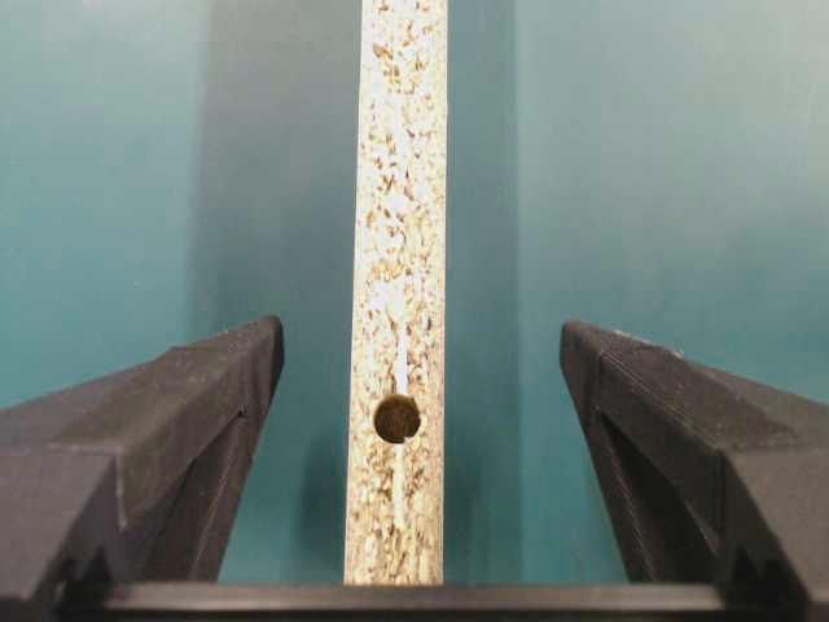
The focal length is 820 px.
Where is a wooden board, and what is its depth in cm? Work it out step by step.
Position in the image: (400, 259)
Endpoints: (354, 290), (444, 293)
Size in pixels = sqrt((444 - 354)^2 + (293 - 290)^2) = 90 px
Real size ≈ 1.5 cm
Distance = focal length * real size / size in pixels = 820 * 1.5 / 90 = 13.7 cm
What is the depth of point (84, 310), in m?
0.18
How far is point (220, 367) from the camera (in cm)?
13.4
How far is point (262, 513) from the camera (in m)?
0.18
